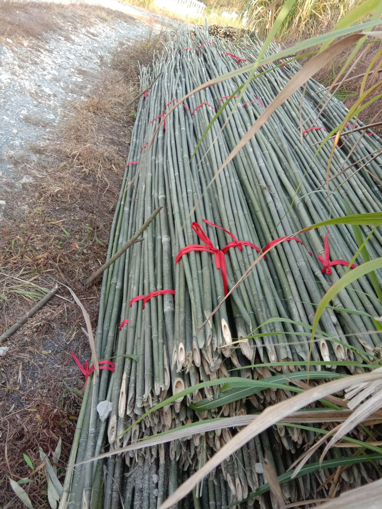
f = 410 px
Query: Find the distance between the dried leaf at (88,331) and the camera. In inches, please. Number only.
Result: 38.7
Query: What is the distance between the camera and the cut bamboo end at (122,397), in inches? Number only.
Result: 37.8
